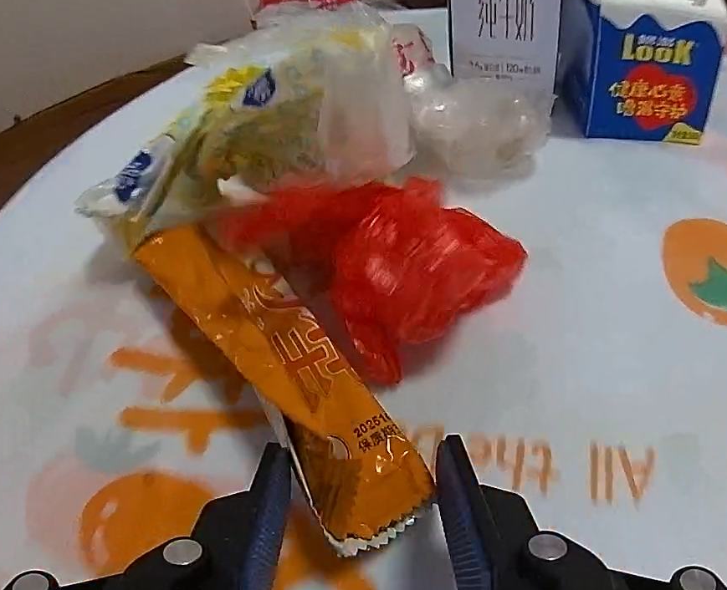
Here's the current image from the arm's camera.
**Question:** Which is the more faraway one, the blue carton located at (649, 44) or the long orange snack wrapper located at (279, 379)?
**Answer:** the blue carton

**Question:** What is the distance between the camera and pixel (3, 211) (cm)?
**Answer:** about 25.7 cm

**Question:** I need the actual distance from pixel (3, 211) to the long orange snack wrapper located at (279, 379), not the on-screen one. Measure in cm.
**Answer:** about 24.7 cm

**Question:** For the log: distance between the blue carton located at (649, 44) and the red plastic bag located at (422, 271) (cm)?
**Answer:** about 16.8 cm

